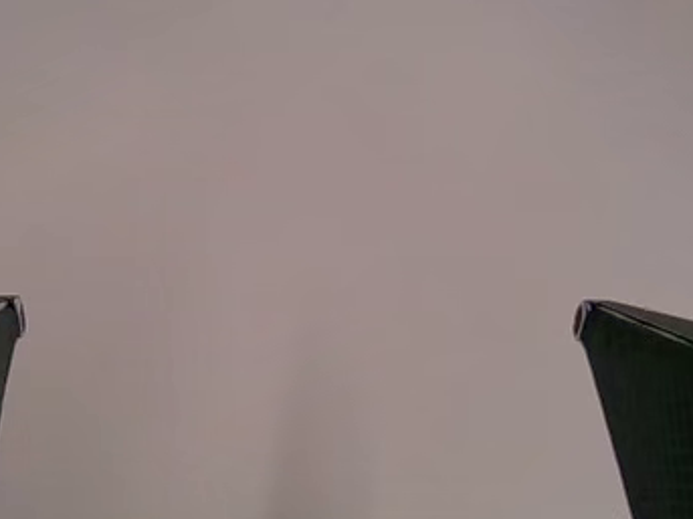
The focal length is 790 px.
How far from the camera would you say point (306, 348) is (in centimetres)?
20.6

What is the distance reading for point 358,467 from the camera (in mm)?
180

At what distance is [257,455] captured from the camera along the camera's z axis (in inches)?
6.96

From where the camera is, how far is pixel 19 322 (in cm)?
9.8

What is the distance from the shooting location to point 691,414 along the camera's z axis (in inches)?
3.18

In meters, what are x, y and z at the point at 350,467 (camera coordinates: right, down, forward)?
(0.001, 0.047, 0.180)

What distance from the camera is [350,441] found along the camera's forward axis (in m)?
0.186

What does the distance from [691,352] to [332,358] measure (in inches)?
5.11

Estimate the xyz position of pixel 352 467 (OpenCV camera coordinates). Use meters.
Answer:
(0.001, 0.047, 0.180)

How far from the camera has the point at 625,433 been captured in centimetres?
9.6

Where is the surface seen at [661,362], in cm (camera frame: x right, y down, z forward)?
(3.3, 1.1, 8.8)

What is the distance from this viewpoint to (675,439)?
8.4 centimetres

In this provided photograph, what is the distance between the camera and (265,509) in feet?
0.547
